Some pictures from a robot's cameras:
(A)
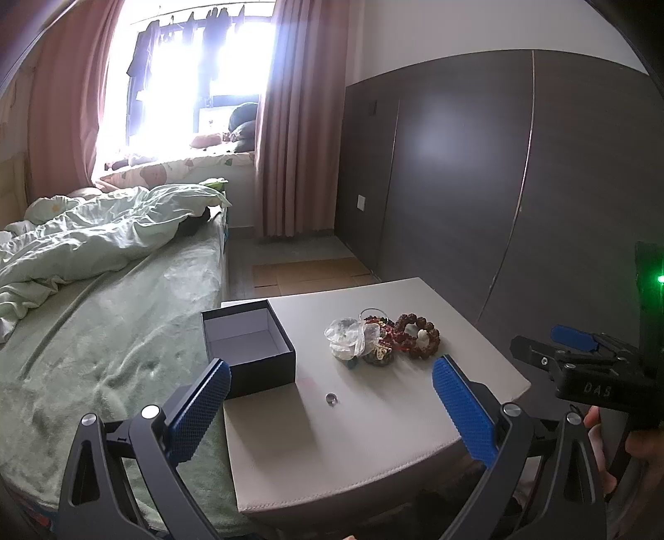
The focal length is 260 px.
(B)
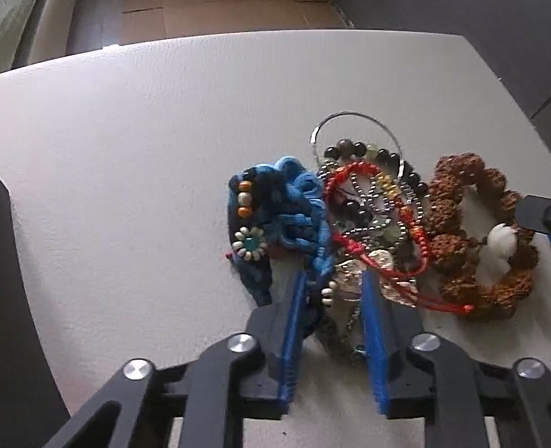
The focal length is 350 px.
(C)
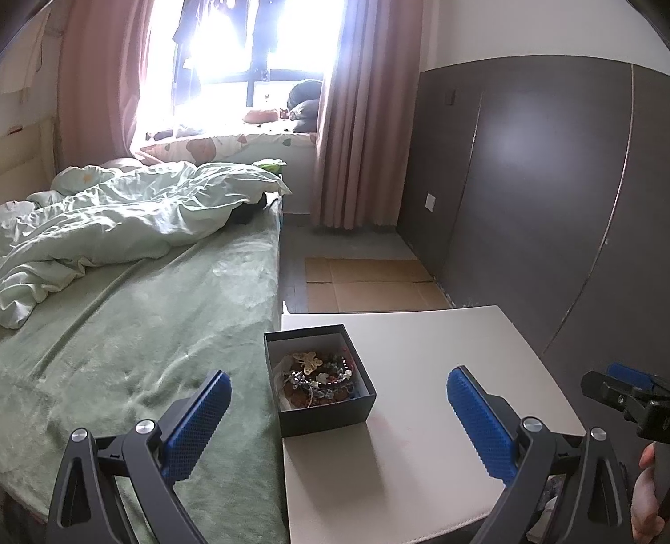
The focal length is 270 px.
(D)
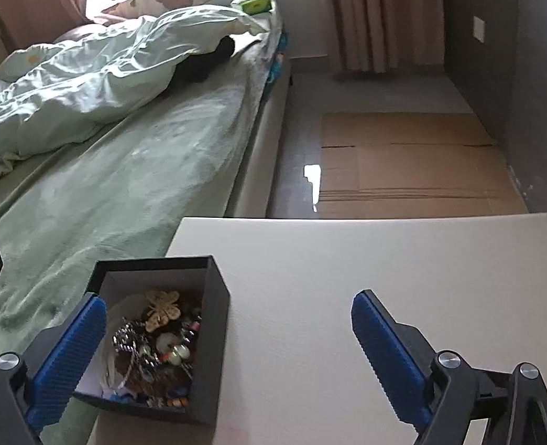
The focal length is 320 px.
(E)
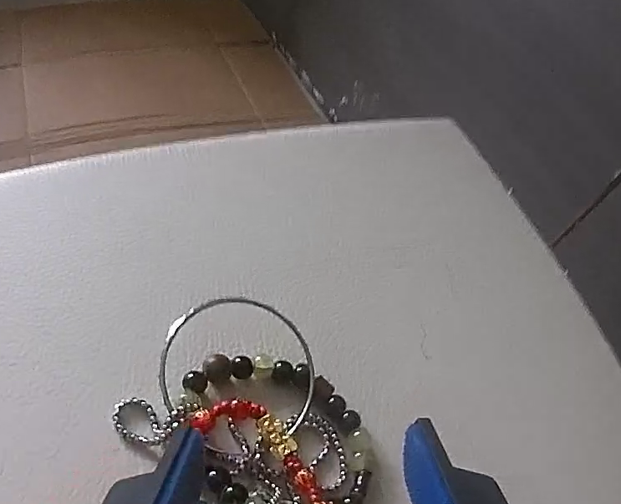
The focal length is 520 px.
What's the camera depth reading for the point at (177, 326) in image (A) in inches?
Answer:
14.9
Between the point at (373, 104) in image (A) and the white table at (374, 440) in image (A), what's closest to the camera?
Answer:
white table at (374, 440) in image (A)
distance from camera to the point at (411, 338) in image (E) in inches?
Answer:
7.8
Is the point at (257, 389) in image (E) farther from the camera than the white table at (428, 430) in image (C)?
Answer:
No.
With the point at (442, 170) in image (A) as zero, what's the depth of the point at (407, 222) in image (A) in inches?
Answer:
10.9
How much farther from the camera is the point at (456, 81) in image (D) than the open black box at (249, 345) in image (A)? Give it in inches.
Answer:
35.3
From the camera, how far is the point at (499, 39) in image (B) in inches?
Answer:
20.0
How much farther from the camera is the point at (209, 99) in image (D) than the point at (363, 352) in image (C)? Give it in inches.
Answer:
7.5
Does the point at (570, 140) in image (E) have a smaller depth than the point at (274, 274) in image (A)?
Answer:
Yes.
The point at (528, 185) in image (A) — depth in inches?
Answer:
21.1
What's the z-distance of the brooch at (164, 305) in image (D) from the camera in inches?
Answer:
9.7
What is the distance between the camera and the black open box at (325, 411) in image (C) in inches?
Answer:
9.8
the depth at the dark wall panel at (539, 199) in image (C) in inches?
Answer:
27.6
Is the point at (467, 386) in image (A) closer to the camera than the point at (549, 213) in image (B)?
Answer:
Yes.
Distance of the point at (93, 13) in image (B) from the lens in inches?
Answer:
31.4
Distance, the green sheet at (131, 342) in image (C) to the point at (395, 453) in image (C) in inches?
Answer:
16.5
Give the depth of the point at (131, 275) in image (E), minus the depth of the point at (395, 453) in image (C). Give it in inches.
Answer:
-3.1
